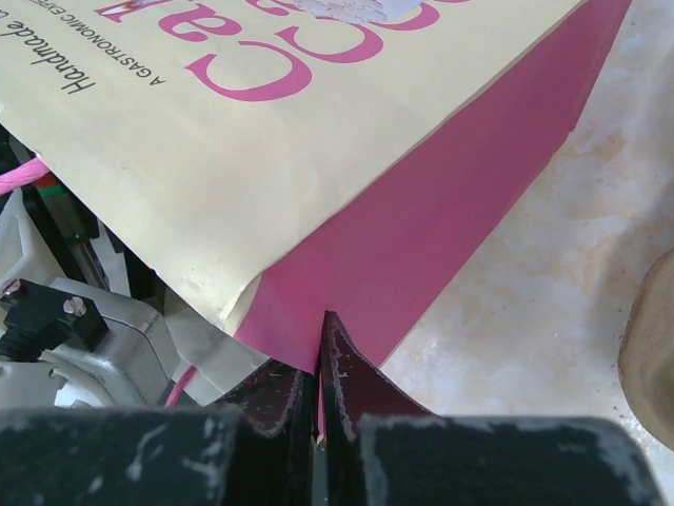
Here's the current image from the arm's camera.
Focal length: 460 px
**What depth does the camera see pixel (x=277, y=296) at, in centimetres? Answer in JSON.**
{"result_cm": 10.0}

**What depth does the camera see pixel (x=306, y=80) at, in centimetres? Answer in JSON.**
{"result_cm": 12.9}

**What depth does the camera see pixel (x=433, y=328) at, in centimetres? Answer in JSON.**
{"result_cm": 32.8}

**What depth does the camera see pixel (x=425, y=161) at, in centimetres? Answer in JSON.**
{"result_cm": 12.9}

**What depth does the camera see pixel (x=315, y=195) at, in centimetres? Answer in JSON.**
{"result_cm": 10.4}

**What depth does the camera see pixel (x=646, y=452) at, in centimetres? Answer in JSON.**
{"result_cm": 26.7}

